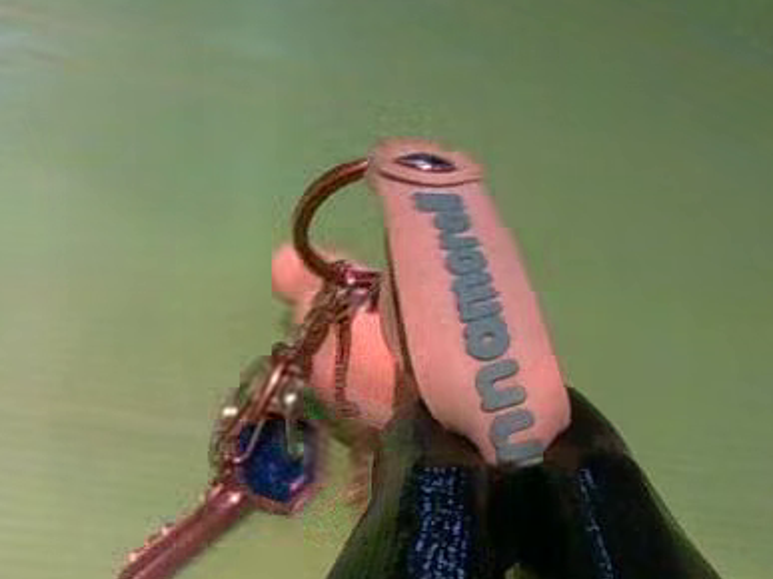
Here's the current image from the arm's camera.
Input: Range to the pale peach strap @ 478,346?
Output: 89 mm
